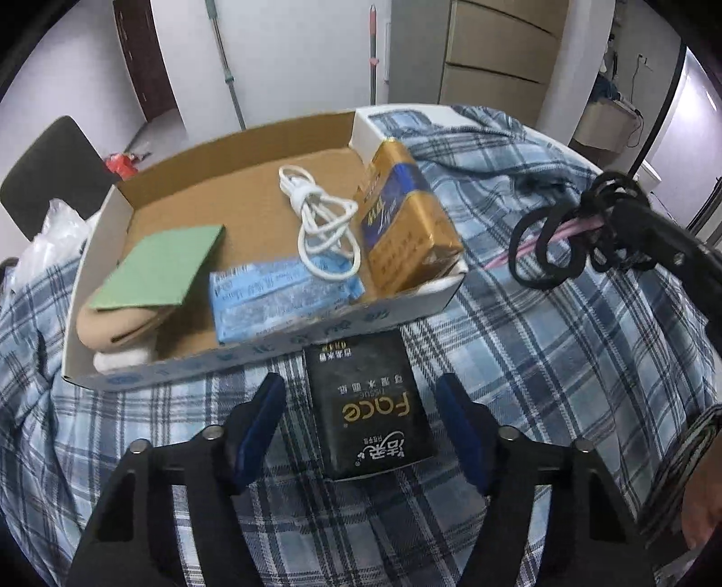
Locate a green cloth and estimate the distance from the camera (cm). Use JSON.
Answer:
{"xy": [167, 267], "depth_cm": 13.0}

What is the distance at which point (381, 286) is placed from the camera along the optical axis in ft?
0.490

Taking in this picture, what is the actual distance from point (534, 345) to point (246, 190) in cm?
24.0

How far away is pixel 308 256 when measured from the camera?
0.438 ft

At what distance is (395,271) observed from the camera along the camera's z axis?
0.134 m

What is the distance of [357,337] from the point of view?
0.128 meters

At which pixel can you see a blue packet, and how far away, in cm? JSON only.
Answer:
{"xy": [275, 298], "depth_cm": 12.8}

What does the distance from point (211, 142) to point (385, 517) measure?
286 mm

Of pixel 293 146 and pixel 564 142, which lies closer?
pixel 293 146

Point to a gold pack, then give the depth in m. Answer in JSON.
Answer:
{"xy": [406, 226], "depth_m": 0.126}

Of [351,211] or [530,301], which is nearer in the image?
[351,211]

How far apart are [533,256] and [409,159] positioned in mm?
111

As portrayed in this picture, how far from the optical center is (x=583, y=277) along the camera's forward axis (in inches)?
6.56

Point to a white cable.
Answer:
(316,230)

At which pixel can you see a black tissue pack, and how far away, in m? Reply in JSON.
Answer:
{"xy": [370, 407], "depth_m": 0.111}

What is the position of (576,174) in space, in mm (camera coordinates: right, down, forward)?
(196, -118, 174)

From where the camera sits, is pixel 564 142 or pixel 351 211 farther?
pixel 564 142

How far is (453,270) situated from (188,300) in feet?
0.518

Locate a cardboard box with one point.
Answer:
(117, 212)

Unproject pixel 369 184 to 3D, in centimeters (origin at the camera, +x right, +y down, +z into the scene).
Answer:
(0.6, -7.4, 16.0)

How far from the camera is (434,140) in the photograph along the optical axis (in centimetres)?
21.4

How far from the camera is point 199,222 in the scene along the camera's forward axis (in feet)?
0.610

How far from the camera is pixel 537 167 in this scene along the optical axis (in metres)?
0.184
